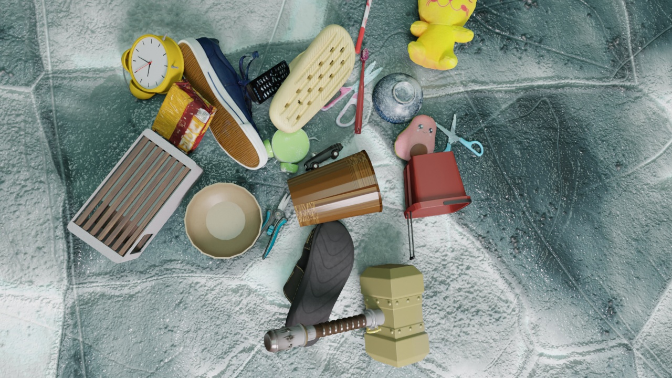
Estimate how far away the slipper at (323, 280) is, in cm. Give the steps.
Edges: (339, 220), (288, 326)
Physical size parallel to the image plane ≈ 24.1 cm
Size in pixels = √((339 - 288)² + (326 - 220)²) = 118 px
Focal length ≈ 480 px
Distance = focal length × physical size / size in pixels = 480 × 24.1 / 118 = 98.0 cm
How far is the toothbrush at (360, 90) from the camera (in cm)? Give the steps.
Edges: (365, 48), (357, 134)
Physical size parallel to the image plane ≈ 18.7 cm
Size in pixels = √((365 - 357)² + (134 - 48)²) = 86 px
Distance = focal length × physical size / size in pixels = 480 × 18.7 / 86 = 104.4 cm
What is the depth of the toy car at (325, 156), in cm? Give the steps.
Edges: (304, 166), (343, 146)
Physical size parallel to the image plane ≈ 9.2 cm
Size in pixels = √((343 - 304)² + (166 - 146)²) = 44 px
Distance = focal length × physical size / size in pixels = 480 × 9.2 / 44 = 100.4 cm
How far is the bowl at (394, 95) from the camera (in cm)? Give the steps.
Edges: (397, 72), (397, 124)
Physical size parallel to the image plane ≈ 11.1 cm
Size in pixels = 124 - 72 = 52 px
Distance = focal length × physical size / size in pixels = 480 × 11.1 / 52 = 102.5 cm
